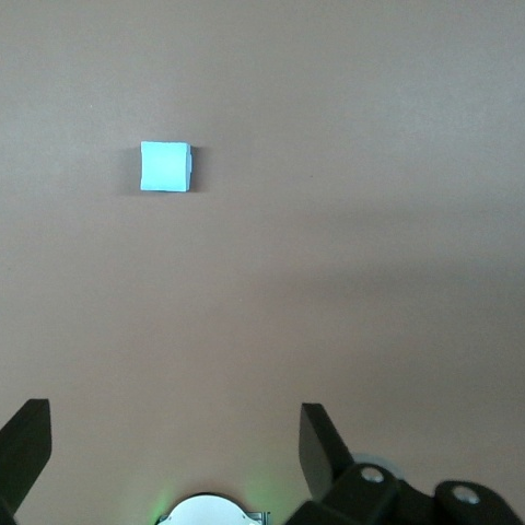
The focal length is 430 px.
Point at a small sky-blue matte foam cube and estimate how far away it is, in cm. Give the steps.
Location: (166, 161)
Edges: (142, 165), (191, 167)
Size in pixels = √((191 − 142)² + (167 − 165)²) = 49 px
Real size ≈ 6.3 cm
Distance from the camera = focal length × real size / size in pixels = 430 × 6.3 / 49 = 55.3 cm
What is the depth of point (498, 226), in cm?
59.7
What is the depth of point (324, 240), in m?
0.612
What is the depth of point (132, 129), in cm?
59.0
